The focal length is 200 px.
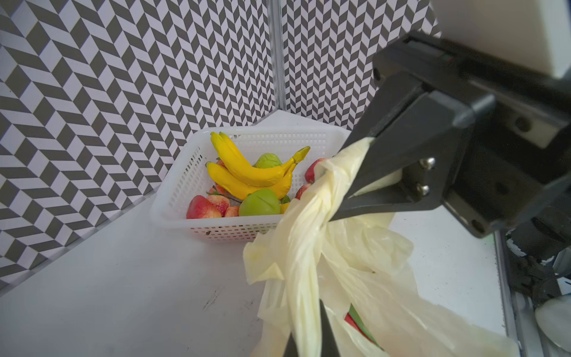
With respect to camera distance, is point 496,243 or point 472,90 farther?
point 496,243

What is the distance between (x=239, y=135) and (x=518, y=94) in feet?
1.505

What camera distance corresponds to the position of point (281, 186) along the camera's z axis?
393 mm

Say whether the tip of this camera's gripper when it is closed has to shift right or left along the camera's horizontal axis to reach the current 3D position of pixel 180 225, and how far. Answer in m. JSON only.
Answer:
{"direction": "left", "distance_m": 0.184}

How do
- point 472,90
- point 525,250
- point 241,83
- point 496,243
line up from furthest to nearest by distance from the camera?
point 241,83
point 496,243
point 525,250
point 472,90

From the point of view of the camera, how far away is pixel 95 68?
1.131 feet

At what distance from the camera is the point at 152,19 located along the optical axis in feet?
1.268

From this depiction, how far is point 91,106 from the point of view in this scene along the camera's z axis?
0.355 m

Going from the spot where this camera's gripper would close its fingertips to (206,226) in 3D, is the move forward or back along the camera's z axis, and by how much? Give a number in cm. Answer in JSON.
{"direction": "forward", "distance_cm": 20.1}

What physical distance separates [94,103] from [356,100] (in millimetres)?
648

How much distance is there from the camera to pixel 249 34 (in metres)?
0.586

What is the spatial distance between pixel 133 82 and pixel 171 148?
0.145 metres

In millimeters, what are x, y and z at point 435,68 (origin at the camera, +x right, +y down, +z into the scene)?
(62, -58, 97)

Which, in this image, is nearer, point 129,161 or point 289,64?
point 129,161

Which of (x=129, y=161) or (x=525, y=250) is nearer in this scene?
(x=525, y=250)

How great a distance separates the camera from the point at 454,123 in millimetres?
80

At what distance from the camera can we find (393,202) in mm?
123

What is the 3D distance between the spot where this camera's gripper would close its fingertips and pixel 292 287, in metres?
0.022

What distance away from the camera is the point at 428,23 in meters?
0.485

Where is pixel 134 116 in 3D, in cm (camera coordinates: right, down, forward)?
(-35.8, -15.2, 41.3)

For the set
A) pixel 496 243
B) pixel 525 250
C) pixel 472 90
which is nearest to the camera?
pixel 472 90

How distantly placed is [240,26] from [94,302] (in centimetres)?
65.5

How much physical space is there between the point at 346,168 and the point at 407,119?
0.034 m

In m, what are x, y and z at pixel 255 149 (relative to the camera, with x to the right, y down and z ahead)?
(-0.122, -0.100, 0.481)

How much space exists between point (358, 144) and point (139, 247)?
45.6 centimetres

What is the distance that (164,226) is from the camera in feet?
0.939

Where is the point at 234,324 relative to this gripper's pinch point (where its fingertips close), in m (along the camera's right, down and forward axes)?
(-0.108, 0.129, 0.201)
